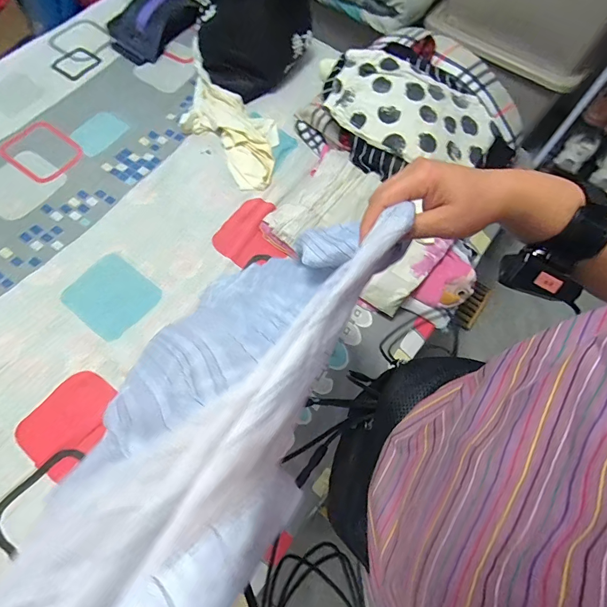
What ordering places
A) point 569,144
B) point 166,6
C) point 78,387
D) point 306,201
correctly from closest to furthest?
point 78,387, point 306,201, point 166,6, point 569,144

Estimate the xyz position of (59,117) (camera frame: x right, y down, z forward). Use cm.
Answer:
(-76.5, -58.1, 122.1)

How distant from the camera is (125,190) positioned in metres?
1.106

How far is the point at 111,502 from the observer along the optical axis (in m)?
0.185

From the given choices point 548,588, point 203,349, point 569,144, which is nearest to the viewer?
point 548,588

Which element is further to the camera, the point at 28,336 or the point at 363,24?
the point at 363,24

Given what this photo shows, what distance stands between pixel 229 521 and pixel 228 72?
1384 millimetres

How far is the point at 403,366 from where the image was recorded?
17.41 inches

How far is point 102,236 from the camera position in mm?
1035

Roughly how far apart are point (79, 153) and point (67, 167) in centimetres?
5.8

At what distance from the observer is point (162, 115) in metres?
1.228

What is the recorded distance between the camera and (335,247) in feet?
1.325

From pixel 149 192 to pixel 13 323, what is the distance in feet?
1.542

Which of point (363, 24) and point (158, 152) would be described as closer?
point (158, 152)

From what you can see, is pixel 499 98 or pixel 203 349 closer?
pixel 203 349

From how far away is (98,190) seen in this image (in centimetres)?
110.3

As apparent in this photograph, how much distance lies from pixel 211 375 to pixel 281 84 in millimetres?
1176

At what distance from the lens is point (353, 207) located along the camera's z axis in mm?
986

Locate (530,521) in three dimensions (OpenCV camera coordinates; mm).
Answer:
(112, 108, 193)

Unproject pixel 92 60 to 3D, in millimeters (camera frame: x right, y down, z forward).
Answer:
(-719, -826, 1326)

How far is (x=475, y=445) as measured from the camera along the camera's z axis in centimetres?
25.2

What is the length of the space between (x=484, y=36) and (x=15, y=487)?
7.070 feet

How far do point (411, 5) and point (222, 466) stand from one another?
6.185 feet
